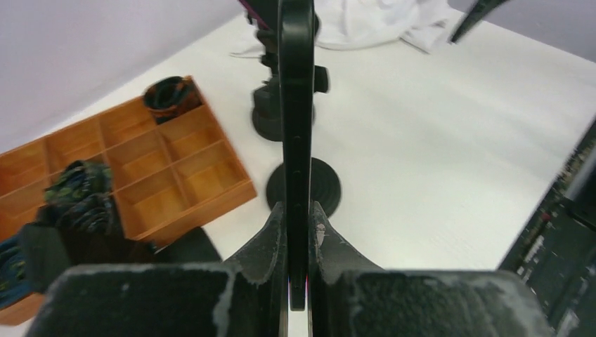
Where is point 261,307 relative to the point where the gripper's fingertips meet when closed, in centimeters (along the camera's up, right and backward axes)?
(-0.4, -0.5, 10.1)

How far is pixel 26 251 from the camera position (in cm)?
24.0

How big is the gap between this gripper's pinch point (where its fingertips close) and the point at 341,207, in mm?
297

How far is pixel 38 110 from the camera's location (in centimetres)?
54.5

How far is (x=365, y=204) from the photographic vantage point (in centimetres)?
43.8

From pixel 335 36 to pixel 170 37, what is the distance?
35.0 centimetres

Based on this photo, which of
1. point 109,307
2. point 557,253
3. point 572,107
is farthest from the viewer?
point 572,107

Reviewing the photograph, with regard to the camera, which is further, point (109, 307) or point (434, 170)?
point (434, 170)

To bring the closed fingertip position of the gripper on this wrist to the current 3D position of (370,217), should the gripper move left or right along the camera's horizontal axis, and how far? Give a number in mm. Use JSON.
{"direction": "right", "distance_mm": 97}

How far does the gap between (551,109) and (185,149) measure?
0.62 m

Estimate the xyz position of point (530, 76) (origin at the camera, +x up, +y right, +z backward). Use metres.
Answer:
(0.170, 0.415, -0.548)

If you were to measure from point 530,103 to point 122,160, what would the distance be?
692mm

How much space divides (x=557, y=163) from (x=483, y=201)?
14.1 centimetres

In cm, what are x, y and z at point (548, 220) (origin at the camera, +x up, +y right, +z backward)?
(-6.9, 33.4, -40.9)

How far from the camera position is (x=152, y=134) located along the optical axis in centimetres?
48.4

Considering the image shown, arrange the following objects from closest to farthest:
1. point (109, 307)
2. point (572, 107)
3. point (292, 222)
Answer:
1. point (109, 307)
2. point (292, 222)
3. point (572, 107)

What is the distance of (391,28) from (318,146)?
0.31 meters

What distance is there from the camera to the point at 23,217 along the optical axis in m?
0.45

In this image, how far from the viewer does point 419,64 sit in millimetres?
582

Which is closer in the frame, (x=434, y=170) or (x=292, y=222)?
(x=292, y=222)

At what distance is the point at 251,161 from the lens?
492 millimetres

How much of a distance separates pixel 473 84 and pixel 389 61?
0.16m

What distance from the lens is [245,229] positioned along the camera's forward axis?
16.95 inches

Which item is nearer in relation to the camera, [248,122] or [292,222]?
[292,222]

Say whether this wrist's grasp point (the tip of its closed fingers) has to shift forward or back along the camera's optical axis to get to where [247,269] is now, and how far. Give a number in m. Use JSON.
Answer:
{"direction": "back", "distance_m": 0.080}

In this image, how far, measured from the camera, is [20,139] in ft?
1.81

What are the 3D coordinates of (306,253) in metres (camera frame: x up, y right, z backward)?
(-0.028, 0.001, -0.101)
